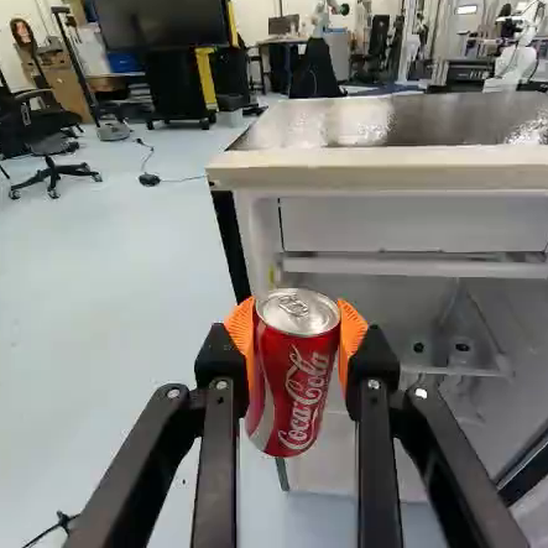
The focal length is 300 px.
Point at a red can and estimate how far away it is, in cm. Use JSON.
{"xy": [297, 322], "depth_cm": 17.4}
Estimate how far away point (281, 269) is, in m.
0.414
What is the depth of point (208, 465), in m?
0.095
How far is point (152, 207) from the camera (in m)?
2.093
